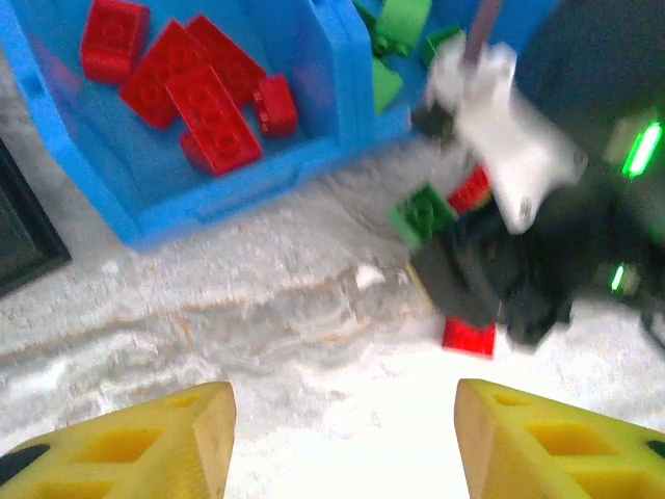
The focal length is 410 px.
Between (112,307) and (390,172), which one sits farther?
(390,172)

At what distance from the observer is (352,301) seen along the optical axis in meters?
0.300

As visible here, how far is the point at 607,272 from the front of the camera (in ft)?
0.483

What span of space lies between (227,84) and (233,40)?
5.3 centimetres

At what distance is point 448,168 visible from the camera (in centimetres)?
33.1

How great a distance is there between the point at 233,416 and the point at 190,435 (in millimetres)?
24

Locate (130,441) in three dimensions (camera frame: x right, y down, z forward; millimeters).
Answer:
(-37, 34, 71)

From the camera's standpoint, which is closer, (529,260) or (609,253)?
(609,253)

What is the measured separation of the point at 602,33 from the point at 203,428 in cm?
12.5

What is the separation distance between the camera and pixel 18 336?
0.259m

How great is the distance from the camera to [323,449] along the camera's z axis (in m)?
0.279

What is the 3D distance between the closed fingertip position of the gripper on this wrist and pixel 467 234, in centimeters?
11.8

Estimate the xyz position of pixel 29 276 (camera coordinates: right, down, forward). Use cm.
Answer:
(-19.7, 1.7, 25.8)

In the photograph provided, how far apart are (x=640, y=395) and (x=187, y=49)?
429 millimetres

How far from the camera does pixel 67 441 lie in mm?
65

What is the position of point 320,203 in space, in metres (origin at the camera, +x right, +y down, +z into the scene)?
(-0.013, -0.035, 0.309)

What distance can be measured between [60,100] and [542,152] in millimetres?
224

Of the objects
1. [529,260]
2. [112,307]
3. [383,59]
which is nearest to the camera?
[529,260]

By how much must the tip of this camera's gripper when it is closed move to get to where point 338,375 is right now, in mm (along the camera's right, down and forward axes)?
(-1, 54, 196)

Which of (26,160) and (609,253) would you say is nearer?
(609,253)

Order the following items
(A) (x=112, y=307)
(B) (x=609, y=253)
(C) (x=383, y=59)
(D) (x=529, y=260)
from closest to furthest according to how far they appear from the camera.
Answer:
(B) (x=609, y=253) → (D) (x=529, y=260) → (A) (x=112, y=307) → (C) (x=383, y=59)

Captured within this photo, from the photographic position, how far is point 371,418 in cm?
28.8

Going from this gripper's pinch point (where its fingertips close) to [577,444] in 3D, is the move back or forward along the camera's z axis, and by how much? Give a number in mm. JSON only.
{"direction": "back", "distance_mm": 24}

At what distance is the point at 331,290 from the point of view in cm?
29.9

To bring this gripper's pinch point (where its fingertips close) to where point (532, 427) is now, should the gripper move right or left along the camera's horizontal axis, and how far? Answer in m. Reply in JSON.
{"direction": "right", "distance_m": 0.031}

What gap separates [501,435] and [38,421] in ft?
0.967

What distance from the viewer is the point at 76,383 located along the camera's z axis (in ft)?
0.855
